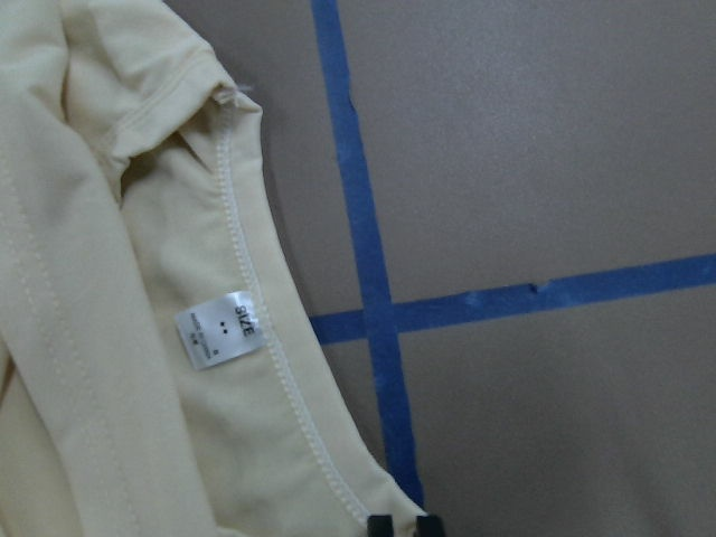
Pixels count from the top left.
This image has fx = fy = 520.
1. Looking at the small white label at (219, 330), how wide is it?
1.0 in
